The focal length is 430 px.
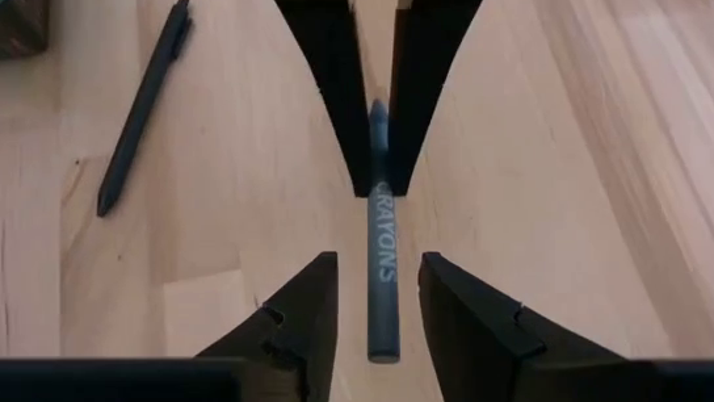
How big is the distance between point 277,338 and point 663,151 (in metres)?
0.271

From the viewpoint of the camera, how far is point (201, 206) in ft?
0.748

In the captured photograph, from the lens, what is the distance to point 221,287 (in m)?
0.216

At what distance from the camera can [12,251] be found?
216 millimetres

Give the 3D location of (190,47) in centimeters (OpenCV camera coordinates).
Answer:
(-10.3, -9.5, 25.8)

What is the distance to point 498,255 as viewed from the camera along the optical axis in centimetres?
22.7

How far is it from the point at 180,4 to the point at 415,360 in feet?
0.810

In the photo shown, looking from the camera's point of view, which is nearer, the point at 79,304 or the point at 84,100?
the point at 79,304

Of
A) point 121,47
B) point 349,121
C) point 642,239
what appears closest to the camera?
point 349,121

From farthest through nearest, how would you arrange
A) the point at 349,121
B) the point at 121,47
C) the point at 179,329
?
1. the point at 121,47
2. the point at 179,329
3. the point at 349,121

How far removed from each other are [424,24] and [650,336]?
0.209m

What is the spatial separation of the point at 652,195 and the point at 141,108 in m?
0.293

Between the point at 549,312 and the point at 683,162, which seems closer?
the point at 549,312

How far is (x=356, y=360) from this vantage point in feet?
0.684

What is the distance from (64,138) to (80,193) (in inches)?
1.44

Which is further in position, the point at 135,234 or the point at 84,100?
the point at 84,100

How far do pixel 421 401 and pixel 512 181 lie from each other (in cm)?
12.5

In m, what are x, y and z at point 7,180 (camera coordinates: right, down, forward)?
(-0.194, -0.011, 0.227)

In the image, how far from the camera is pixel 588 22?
27.6 cm

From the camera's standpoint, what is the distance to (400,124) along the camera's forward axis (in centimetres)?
11.3

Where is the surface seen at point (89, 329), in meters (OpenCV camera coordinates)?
(-0.133, 0.064, 0.207)

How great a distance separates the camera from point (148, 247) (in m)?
0.220

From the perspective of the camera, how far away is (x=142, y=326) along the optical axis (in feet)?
0.683
